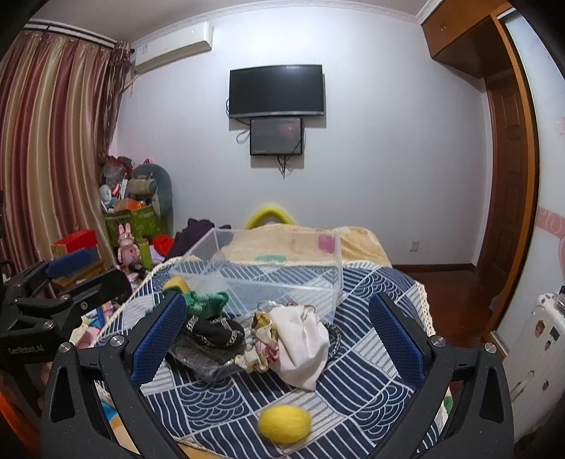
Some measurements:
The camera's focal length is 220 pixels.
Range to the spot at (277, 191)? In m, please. 1.71
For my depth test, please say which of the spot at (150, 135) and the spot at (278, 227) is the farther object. spot at (150, 135)
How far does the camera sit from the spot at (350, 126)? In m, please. 1.46
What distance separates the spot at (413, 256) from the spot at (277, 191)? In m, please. 1.36
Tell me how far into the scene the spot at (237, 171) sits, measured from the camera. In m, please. 1.69
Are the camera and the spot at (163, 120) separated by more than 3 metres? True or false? false
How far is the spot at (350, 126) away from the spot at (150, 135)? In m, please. 1.78
